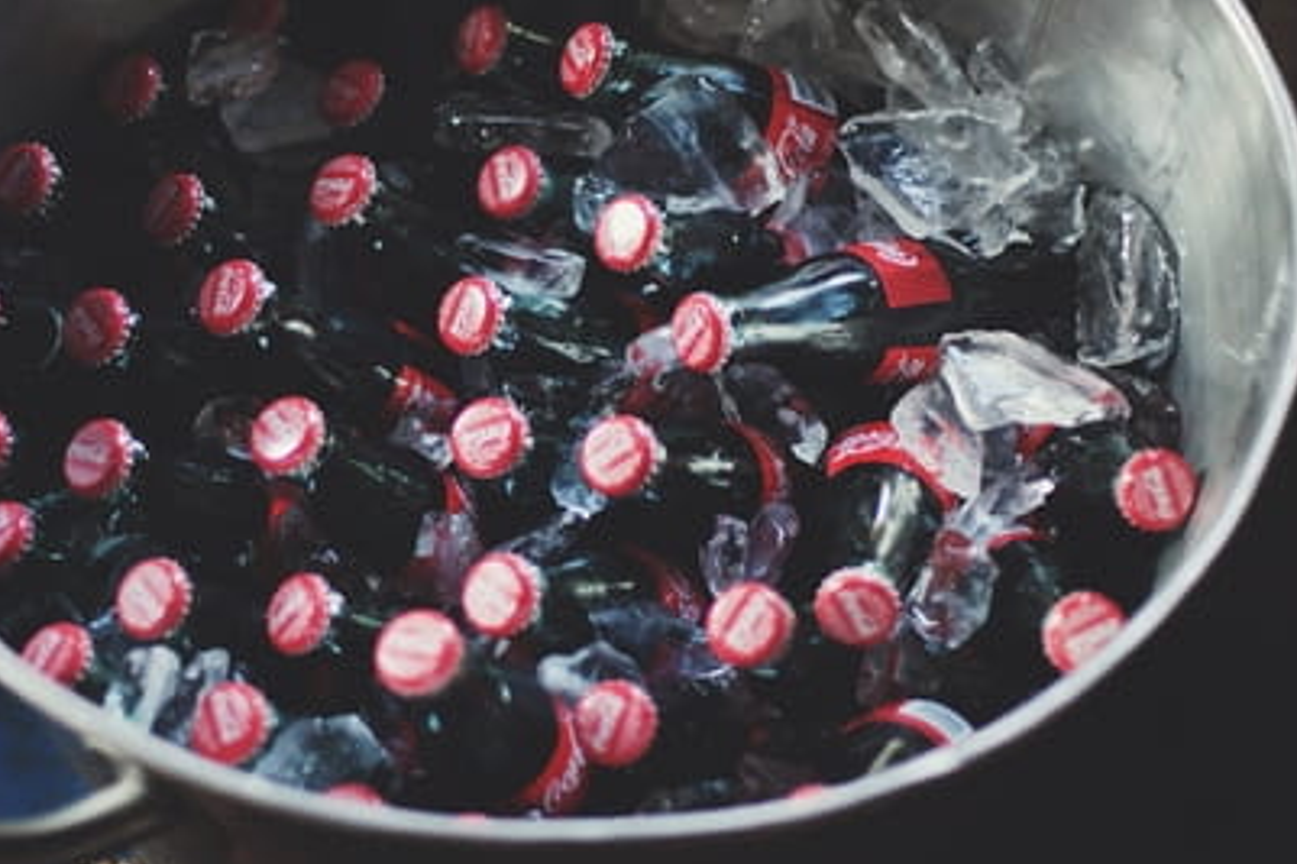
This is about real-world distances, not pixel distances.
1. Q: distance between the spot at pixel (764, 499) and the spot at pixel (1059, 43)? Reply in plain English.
It's about 21.4 centimeters.
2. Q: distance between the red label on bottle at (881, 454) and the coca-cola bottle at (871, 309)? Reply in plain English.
It's about 6.8 centimeters.
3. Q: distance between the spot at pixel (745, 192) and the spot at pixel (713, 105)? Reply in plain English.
It's about 4.0 centimeters.
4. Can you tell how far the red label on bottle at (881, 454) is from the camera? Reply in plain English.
101.0 centimeters from the camera.
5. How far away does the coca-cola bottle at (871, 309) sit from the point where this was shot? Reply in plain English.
About 105.2 centimeters from the camera.
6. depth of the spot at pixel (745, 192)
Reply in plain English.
About 109.5 centimeters from the camera.
